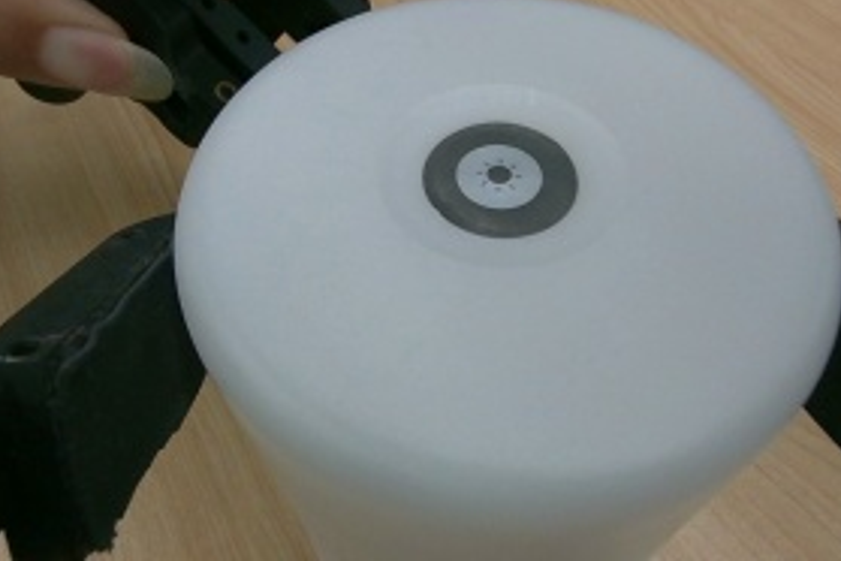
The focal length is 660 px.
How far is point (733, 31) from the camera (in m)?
0.296
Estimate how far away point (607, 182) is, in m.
0.074
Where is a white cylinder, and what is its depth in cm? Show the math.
Location: (510, 251)
Edge pixels: (179, 278), (839, 278)
Span in pixels = 839 - 179 = 660 px
Physical span ≈ 6.8 cm
Depth = focal length * physical span / span in pixels = 660 * 6.8 / 660 = 6.8 cm
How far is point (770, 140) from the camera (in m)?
0.078
